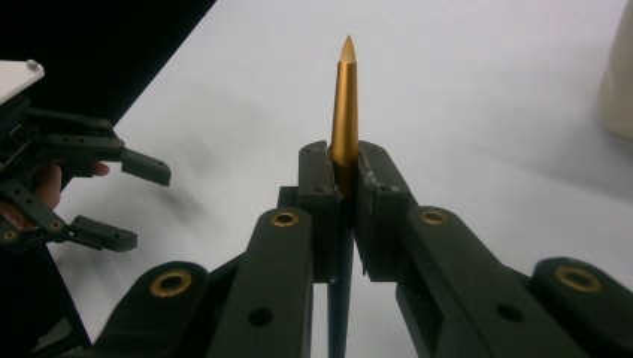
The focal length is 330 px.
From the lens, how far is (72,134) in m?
0.248

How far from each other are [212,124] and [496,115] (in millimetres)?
264

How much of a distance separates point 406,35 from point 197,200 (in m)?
0.234

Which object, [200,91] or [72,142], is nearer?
[72,142]

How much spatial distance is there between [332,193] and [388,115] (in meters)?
0.175

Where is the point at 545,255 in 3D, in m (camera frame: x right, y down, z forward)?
(0.111, 0.037, 0.156)

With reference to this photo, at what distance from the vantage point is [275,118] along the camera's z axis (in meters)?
0.300

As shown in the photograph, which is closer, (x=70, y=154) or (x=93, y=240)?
(x=93, y=240)

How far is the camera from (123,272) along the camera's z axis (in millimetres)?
300

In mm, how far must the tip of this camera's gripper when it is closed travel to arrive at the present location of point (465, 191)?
109

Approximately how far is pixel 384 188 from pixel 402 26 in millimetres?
244

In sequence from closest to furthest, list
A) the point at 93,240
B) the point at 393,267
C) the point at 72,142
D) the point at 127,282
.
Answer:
the point at 393,267 → the point at 93,240 → the point at 72,142 → the point at 127,282

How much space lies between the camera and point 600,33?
193 millimetres

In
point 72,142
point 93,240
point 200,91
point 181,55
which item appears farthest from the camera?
point 181,55

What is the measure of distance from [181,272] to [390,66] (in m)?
0.245

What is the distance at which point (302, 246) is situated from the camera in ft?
0.212

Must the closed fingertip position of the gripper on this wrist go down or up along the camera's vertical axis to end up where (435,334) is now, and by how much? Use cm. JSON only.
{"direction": "down", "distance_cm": 2.6}

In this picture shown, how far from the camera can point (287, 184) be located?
256mm

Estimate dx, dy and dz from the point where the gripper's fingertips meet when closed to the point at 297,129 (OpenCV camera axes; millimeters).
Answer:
(-24, -49, 167)

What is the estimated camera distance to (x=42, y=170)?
0.858 ft

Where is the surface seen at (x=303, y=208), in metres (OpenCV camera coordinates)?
(-0.003, 0.007, 0.080)

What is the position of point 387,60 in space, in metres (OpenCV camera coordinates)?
(0.059, -0.098, 0.267)

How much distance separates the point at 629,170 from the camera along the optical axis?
15.5 cm

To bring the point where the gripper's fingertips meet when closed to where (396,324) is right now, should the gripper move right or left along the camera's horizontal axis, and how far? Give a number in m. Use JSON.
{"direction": "right", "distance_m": 0.034}

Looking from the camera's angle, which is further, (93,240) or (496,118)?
(93,240)

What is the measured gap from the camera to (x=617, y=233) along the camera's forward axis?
0.147 m

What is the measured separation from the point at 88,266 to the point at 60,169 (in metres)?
0.113
